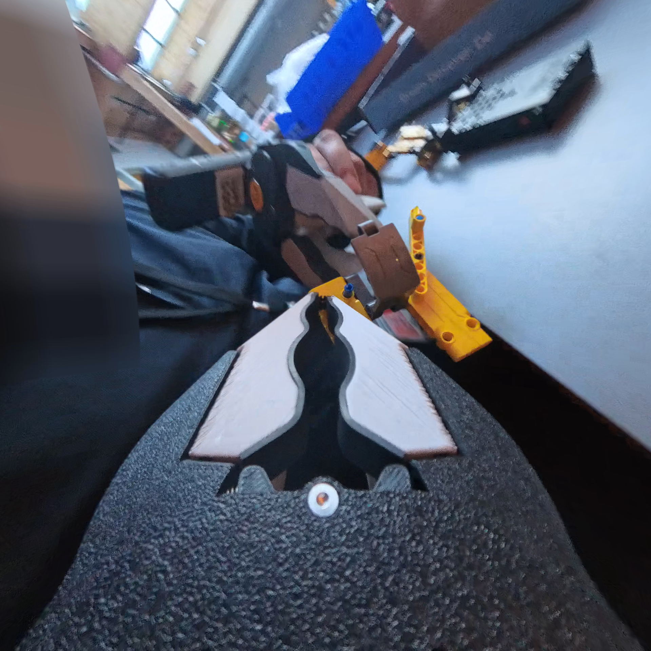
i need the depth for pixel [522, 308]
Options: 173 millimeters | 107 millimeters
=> 173 millimeters
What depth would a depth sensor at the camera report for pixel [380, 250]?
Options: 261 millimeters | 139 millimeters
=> 139 millimeters
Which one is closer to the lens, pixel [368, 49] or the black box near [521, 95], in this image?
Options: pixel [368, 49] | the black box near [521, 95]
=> the black box near [521, 95]
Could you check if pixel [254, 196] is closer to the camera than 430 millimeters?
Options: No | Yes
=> Yes
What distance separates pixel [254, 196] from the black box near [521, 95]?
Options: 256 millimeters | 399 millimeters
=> 256 millimeters
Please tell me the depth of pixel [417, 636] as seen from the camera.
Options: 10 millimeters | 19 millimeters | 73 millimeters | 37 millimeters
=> 37 millimeters
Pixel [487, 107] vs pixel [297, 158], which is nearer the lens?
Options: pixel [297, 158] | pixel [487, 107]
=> pixel [297, 158]
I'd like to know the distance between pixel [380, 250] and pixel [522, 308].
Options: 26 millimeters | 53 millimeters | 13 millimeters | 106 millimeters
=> 106 millimeters
